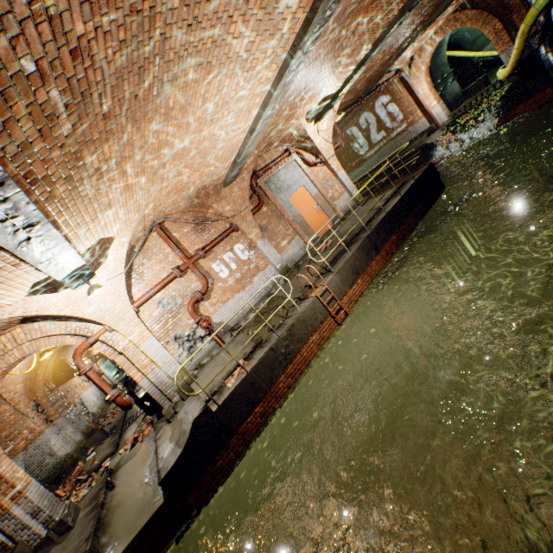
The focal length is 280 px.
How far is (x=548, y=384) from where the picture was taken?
715cm

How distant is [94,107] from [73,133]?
38cm

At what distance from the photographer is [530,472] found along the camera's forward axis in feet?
19.9

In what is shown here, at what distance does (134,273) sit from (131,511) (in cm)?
587

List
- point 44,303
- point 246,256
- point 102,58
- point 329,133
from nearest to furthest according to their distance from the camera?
point 102,58 < point 44,303 < point 246,256 < point 329,133

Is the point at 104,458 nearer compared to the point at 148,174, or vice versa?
the point at 148,174

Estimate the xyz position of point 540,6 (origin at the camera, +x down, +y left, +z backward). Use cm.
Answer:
(-948, -927, -971)

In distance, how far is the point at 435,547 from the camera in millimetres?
5957

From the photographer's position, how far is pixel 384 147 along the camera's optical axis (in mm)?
19906

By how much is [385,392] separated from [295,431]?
333 centimetres

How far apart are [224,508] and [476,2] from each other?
21.7 m

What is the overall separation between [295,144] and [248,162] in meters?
3.47

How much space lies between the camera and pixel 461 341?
9.44m

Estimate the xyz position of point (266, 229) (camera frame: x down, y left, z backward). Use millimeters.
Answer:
(-1800, 380, -10570)

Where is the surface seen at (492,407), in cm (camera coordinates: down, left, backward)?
(351, -581, -742)

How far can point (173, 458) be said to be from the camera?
612 cm

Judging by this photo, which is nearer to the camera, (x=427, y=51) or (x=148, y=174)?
(x=148, y=174)

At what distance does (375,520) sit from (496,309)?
776cm

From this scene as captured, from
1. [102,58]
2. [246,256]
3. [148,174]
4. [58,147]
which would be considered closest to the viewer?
[102,58]

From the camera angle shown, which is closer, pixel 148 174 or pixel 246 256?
pixel 148 174

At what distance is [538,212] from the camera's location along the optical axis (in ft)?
41.9

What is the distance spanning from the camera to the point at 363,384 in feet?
27.6

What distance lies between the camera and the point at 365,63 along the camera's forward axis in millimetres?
8508
